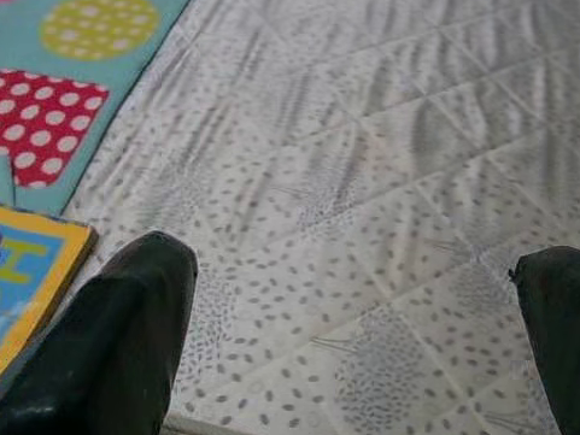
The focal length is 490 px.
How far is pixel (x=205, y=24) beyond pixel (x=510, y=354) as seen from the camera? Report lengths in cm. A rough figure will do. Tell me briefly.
I'd say 22 cm.
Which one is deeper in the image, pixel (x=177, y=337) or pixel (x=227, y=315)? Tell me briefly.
pixel (x=227, y=315)
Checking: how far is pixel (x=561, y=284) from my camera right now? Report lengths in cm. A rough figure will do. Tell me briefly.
I'd say 8 cm.
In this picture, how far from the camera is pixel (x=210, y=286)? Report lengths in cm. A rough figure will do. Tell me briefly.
That's 42 cm.
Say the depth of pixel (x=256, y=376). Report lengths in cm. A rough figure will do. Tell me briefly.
About 38 cm.
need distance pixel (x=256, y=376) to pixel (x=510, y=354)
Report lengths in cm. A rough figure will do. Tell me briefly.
Somewhere around 21 cm.
